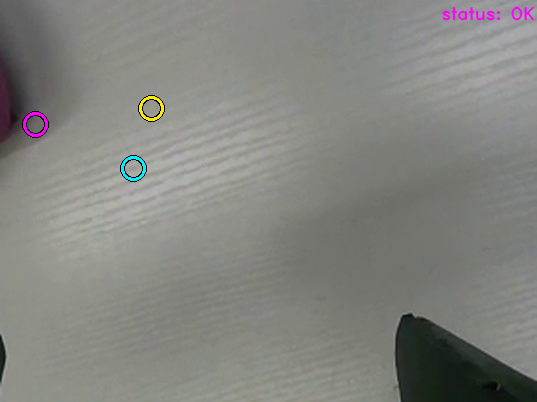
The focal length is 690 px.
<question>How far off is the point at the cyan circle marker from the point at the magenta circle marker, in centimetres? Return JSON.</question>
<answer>{"estimate_cm": 4.6}</answer>
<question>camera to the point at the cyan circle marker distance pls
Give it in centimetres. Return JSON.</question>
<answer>{"estimate_cm": 27.3}</answer>
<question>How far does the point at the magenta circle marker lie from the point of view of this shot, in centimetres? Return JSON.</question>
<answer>{"estimate_cm": 28.0}</answer>
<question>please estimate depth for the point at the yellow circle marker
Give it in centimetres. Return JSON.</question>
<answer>{"estimate_cm": 26.9}</answer>
